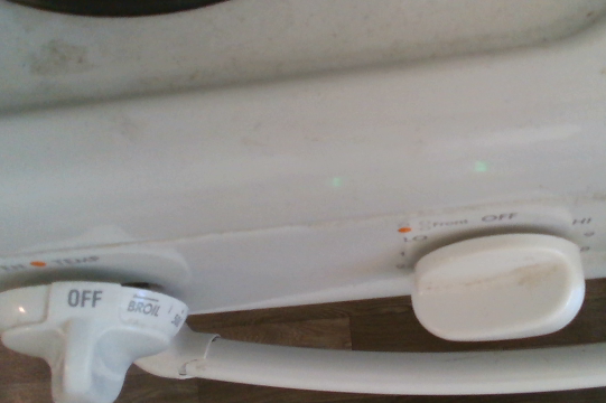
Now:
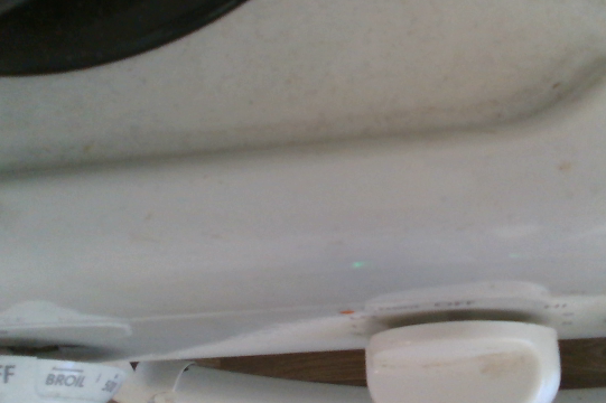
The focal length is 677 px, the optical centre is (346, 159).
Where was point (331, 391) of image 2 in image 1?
[351, 357]
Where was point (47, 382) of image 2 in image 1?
[129, 308]
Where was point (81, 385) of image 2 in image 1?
[156, 314]
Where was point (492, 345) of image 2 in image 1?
[529, 254]
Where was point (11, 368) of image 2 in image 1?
[99, 294]
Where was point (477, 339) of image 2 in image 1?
[517, 248]
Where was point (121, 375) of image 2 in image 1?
[186, 311]
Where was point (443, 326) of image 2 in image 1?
[486, 239]
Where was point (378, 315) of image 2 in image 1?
[429, 234]
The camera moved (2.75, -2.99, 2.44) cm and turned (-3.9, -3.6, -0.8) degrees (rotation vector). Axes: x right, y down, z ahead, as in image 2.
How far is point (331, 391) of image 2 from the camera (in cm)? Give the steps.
Match in image 1: (351, 357)
Lens distortion: small
Without the rotation = (351, 357) rotated by (3.9, 3.6, 0.8) degrees = (391, 309)
Disparity in y = 309 − 391 = -82 px
Pixels from centre = 309 − 159 = 150 px
Depth = (focal length × move down − pixels from centre × move ahead) / disparity = (677 × (-2.99) − 150 × 2.44) / (-82) = (-2024.23 − 366) / (-82) = -2390.23 / (-82) = 29.1 cm
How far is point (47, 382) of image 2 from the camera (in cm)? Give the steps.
Match in image 1: (129, 308)
Lens distortion: small
Without the rotation = (129, 308) rotated by (3.9, 3.6, 0.8) degrees = (176, 255)
Disparity in x = 176 − 47 = 129 px
Pixels from centre = 176 − 346 = -170 px
Depth = (focal length × move right − pixels from centre × move ahead) / disparity = (677 × 2.75 − (-170) × 2.44) / 129 = (1861.75 − (-414.8)) / 129 = 2276.55 / 129 = 17.6 cm
